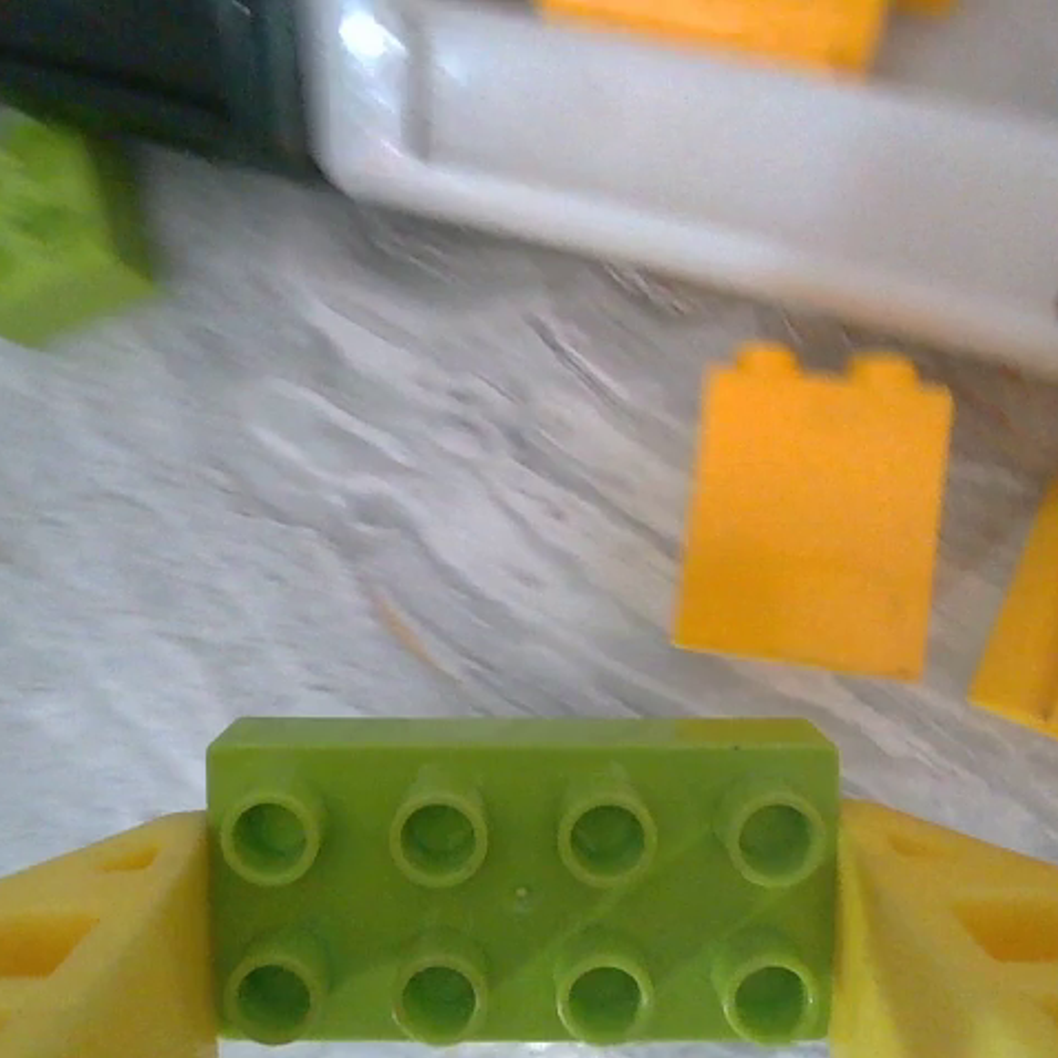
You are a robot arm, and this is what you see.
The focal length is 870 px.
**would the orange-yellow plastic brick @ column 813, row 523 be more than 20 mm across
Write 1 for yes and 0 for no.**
1

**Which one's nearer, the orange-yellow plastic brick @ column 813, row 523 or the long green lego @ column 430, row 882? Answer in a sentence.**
In this photo, of the orange-yellow plastic brick @ column 813, row 523 and the long green lego @ column 430, row 882, the one closer to the camera is the long green lego.

